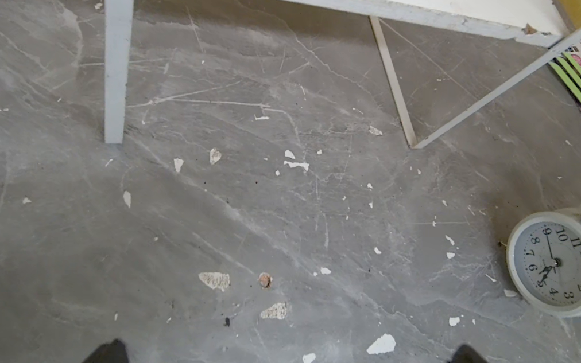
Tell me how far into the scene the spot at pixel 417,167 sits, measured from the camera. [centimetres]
38.8 cm.
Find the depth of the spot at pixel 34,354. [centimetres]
21.9 cm.
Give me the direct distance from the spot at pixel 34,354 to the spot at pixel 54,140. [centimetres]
12.5 cm.
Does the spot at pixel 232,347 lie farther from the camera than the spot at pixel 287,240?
No.
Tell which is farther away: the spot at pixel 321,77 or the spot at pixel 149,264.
The spot at pixel 321,77.
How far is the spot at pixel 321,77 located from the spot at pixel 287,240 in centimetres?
16.3 cm.
